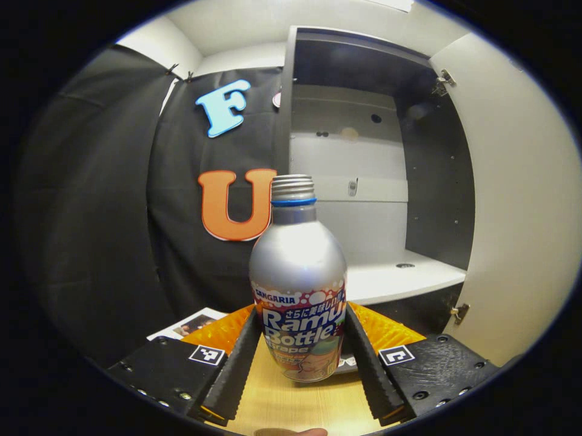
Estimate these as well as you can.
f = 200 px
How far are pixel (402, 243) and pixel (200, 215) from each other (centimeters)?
Close to 68.5cm.
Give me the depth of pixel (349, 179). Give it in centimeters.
Looks like 49.8cm.
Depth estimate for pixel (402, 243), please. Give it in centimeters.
Approximately 50.7cm.
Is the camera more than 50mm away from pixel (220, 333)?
yep
